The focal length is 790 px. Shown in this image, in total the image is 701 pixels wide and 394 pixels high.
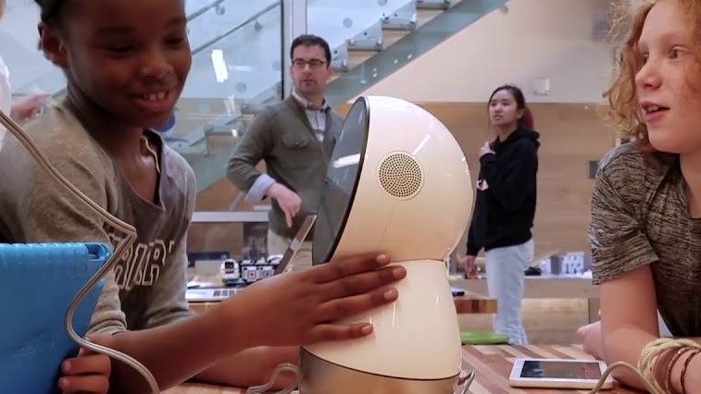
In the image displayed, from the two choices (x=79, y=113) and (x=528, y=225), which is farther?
(x=528, y=225)

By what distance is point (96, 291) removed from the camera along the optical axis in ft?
2.40

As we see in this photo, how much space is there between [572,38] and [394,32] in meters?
1.96

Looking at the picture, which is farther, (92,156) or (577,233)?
(577,233)

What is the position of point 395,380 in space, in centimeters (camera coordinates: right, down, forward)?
(4, 17, 71)

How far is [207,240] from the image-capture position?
14.2 ft

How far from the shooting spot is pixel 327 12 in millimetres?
4730

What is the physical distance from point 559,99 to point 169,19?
222 inches

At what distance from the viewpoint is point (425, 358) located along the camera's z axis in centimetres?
73

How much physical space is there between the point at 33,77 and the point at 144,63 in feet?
11.7

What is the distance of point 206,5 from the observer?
436 cm

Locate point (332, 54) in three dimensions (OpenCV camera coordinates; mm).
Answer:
(-104, -874, 4826)

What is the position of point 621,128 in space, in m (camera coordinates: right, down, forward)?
(0.40, -0.10, 1.13)

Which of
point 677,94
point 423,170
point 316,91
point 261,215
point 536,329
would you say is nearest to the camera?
point 423,170

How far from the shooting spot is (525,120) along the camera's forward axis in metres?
4.15

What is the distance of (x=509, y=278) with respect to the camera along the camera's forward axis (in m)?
3.88

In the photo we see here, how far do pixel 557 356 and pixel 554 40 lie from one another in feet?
18.1

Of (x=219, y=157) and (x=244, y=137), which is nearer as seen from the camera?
(x=244, y=137)

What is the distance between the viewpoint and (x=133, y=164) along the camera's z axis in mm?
1039

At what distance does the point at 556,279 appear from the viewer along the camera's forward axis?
4.90m

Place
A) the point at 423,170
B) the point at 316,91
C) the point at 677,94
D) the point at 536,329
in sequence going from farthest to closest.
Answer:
the point at 536,329 > the point at 316,91 > the point at 677,94 > the point at 423,170

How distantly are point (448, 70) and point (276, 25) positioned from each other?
2112mm

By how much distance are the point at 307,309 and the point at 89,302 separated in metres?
0.20
